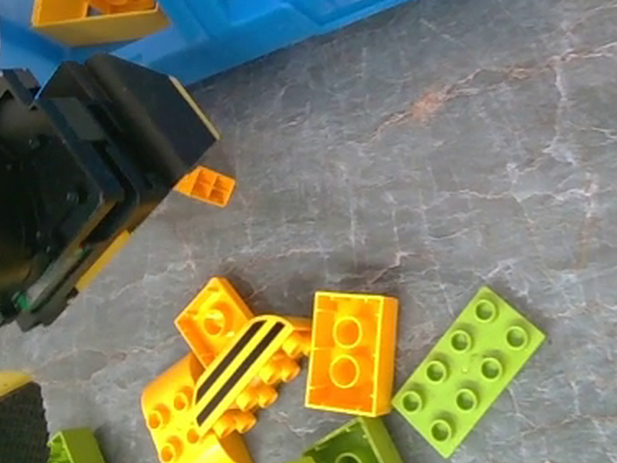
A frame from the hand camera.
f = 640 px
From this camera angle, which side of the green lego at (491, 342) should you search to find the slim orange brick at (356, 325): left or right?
left

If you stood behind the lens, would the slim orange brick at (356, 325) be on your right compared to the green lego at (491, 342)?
no

